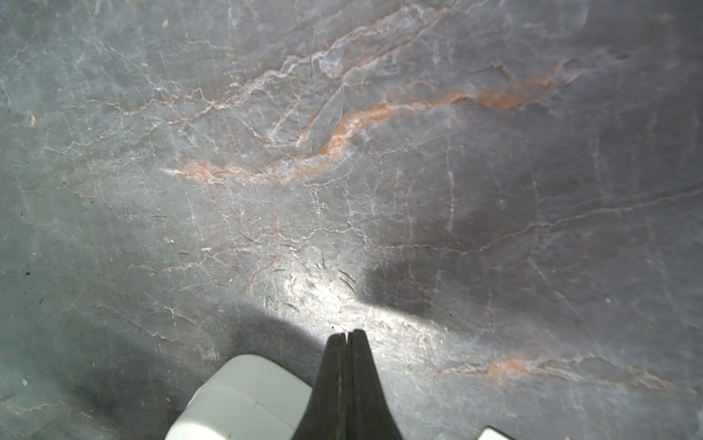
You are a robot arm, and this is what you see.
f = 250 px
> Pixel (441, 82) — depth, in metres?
0.091 m
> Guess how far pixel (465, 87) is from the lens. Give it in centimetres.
8.9 cm
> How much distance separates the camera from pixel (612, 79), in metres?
0.078 m
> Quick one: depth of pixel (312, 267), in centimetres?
11.8 cm
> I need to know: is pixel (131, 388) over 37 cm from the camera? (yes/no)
No
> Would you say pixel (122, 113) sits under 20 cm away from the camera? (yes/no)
Yes
